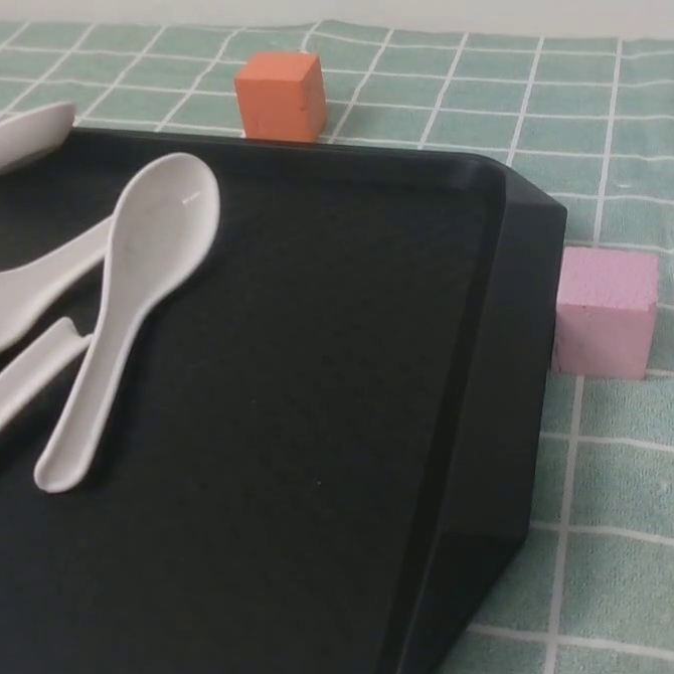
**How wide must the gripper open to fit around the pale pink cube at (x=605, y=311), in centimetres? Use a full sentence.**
A gripper closing on the pale pink cube at (x=605, y=311) needs an opening of about 3.4 cm.

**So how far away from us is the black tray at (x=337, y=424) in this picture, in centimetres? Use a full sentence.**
The black tray at (x=337, y=424) has a depth from the camera of 32.0 cm.

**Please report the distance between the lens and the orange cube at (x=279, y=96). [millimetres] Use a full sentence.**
Measured from the camera, the orange cube at (x=279, y=96) is 446 mm away.

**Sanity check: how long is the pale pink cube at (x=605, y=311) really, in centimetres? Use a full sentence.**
The length of the pale pink cube at (x=605, y=311) is about 4.8 cm.

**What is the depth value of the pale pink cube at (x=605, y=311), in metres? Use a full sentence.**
Looking through the camera, the pale pink cube at (x=605, y=311) is about 0.318 m away.

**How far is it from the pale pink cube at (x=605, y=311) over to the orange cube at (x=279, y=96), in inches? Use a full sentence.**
The pale pink cube at (x=605, y=311) and the orange cube at (x=279, y=96) sit about 8.5 in from each other.

